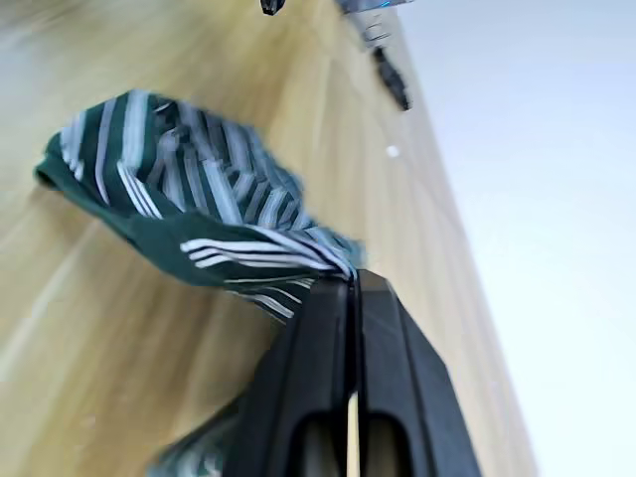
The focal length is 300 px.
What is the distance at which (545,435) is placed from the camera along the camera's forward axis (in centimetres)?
58.9

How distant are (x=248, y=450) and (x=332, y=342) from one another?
25 millimetres

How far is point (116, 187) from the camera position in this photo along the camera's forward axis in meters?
0.178

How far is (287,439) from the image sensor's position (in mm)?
53

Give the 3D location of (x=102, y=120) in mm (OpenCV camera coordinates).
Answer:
(-146, -88, 197)

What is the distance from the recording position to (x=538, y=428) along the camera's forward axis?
1.970ft

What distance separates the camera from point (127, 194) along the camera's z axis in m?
0.178

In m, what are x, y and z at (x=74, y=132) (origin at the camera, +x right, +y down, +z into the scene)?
(-0.154, -0.075, 0.183)

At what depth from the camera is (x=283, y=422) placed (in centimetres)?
5.6

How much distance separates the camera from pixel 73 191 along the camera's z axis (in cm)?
17.4

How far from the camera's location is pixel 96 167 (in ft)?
0.584

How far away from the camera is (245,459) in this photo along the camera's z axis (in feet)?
0.165

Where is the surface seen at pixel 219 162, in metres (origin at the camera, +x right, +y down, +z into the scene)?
(-0.088, -0.076, 0.248)
